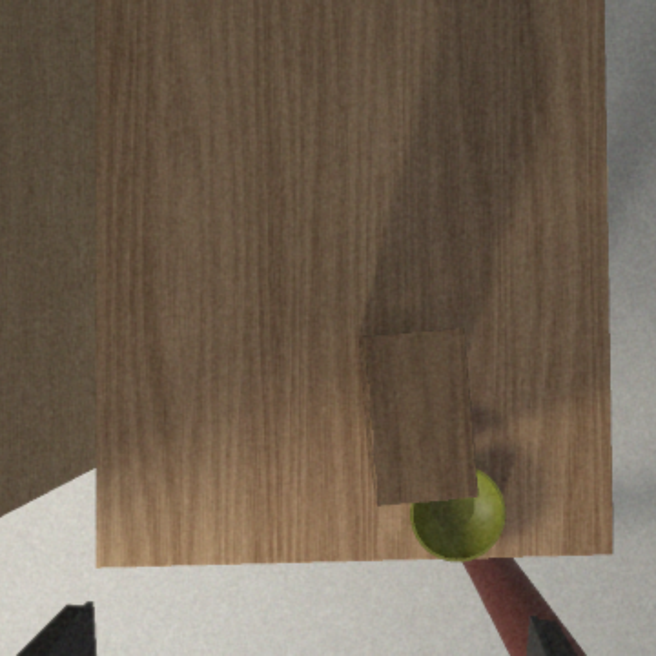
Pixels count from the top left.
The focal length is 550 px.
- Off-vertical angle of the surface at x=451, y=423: 90°
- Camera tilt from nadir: 2°
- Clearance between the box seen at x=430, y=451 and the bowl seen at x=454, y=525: 12 millimeters
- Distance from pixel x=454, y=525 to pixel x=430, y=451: 205 millimeters
